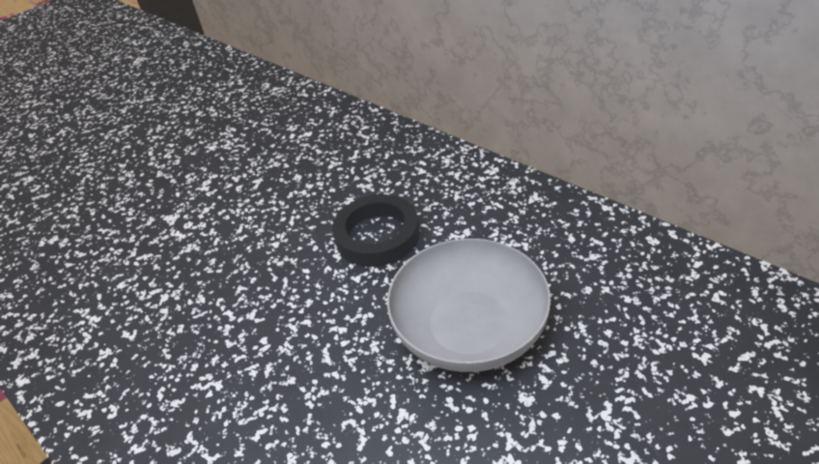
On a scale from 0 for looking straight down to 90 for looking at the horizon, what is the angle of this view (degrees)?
47

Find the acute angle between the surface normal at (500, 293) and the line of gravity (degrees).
24

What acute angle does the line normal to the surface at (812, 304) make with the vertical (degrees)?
0

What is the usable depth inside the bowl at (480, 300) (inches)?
1.8

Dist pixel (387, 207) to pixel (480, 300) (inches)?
7.5

